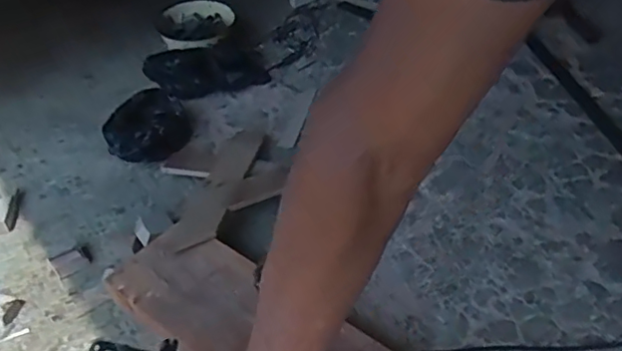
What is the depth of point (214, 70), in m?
1.246
